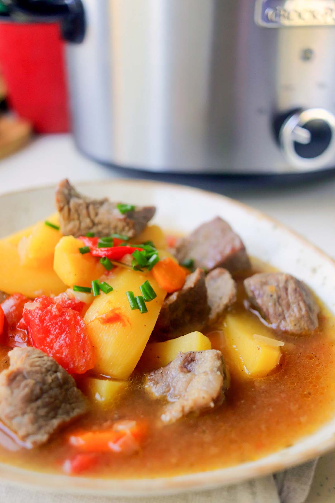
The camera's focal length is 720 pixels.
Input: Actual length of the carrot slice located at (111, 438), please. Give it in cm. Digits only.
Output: 3
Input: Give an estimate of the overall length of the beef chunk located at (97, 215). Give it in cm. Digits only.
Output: 5
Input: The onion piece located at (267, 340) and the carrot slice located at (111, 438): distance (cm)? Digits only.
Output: 10
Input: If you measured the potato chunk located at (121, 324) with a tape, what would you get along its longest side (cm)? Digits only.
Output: 5
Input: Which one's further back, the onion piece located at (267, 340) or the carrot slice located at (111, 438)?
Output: onion piece
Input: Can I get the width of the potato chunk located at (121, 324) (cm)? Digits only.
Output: 3
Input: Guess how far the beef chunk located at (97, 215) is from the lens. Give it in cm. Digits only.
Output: 39
